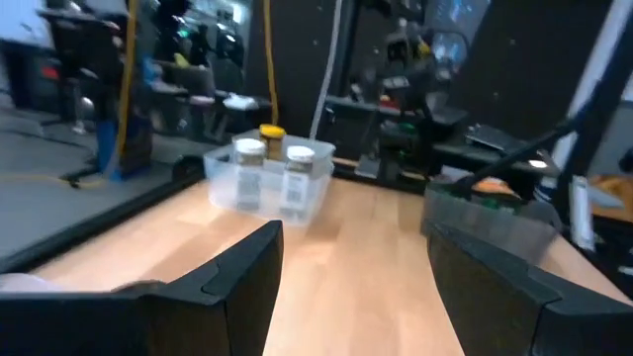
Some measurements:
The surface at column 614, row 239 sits 0.68 m from the camera.
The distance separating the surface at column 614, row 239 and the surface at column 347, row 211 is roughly 0.59 m.
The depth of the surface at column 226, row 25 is 3.09 m.
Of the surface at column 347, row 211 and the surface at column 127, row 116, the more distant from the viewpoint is the surface at column 127, row 116.
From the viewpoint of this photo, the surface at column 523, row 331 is 0.06 m away.
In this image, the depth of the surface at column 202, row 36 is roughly 3.11 m.
